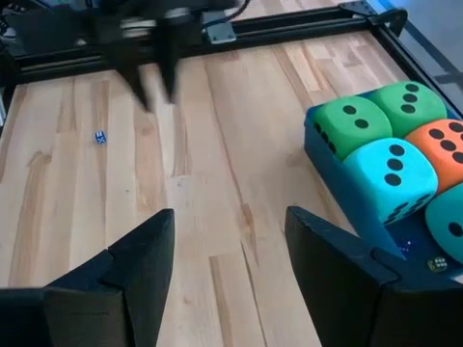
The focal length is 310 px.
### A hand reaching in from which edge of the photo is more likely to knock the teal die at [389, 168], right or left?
Right

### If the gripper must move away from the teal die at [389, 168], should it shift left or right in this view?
Left

